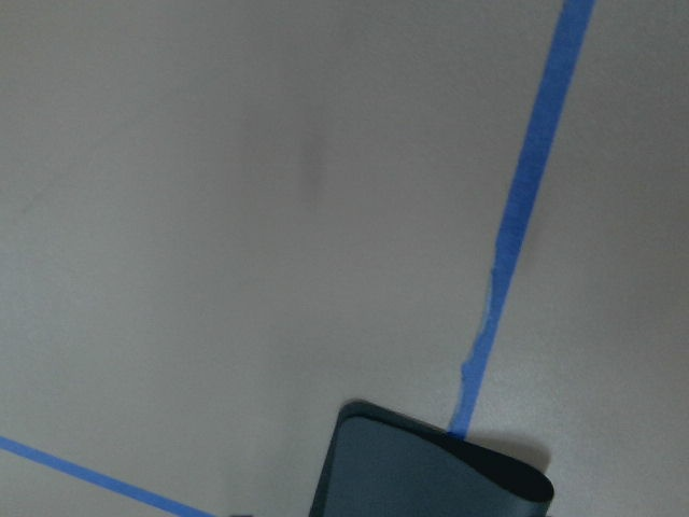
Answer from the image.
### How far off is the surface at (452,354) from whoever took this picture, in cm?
21.9 cm

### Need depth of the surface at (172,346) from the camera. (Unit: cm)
26.2 cm

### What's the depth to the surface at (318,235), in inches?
8.7 in

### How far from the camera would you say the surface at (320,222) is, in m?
0.218 m

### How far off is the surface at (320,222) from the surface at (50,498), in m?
0.278 m

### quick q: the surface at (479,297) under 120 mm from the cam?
no

